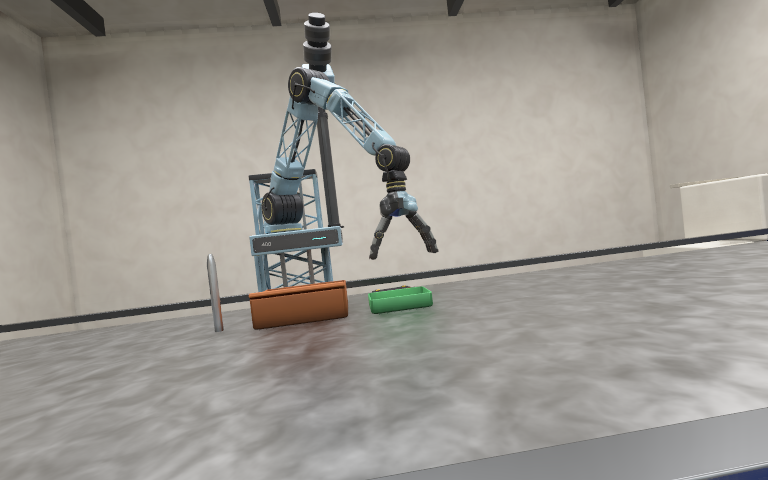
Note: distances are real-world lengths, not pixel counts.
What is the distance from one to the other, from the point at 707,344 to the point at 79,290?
267.40 inches

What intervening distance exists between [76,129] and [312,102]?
583.3cm

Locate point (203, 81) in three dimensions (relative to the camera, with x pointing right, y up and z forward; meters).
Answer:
(-2.687, 2.359, 5.380)

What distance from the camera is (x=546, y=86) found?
590.2 centimetres

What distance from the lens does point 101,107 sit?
5.242 metres

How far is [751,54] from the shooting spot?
4468mm

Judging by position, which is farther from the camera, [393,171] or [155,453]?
[393,171]

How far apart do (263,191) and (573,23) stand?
5.713m

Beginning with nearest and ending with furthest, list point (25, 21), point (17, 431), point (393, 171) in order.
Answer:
point (17, 431) → point (393, 171) → point (25, 21)

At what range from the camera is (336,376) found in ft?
1.606

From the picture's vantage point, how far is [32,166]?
4.767 meters

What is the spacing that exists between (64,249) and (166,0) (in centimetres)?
370.4

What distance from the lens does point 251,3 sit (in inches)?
195.27

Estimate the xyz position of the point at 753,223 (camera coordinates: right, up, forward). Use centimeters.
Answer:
(255.3, 11.4, 249.7)

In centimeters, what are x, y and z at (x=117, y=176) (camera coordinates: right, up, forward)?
(-388.3, 92.5, 526.5)

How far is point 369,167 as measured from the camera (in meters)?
5.623

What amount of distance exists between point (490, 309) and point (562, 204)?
5876 mm

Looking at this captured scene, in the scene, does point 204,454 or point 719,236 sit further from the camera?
point 719,236

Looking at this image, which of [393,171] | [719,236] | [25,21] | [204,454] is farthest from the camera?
[25,21]

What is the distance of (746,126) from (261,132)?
6.538 meters

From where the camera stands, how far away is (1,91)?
4446 millimetres

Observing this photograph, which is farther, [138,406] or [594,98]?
[594,98]

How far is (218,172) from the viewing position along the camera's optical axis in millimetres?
5403
